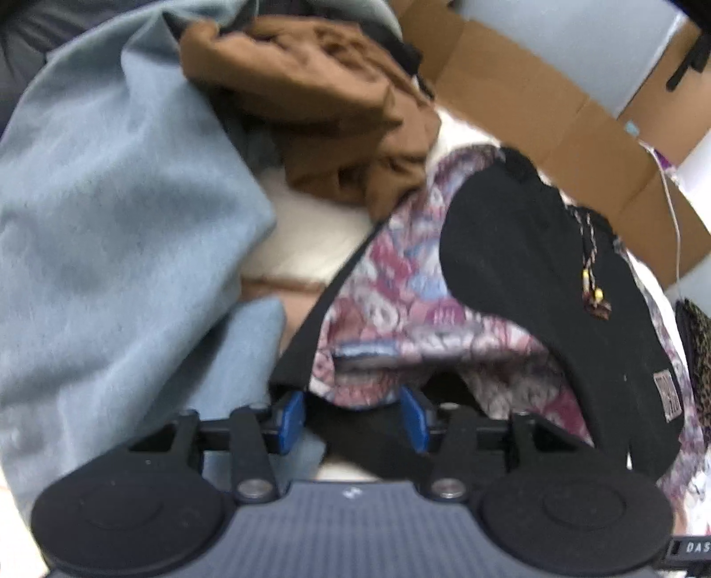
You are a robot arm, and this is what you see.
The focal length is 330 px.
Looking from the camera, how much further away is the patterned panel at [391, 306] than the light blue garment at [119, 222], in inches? 2.9 in.
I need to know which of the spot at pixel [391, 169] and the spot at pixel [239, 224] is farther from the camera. The spot at pixel [391, 169].
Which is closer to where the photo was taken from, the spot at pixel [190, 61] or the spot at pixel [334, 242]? The spot at pixel [190, 61].
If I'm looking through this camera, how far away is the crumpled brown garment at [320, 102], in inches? 6.7 in.
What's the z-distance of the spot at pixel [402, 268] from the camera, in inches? 9.7 in.
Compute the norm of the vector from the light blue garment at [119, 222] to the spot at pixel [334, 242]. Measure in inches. 6.2 in.
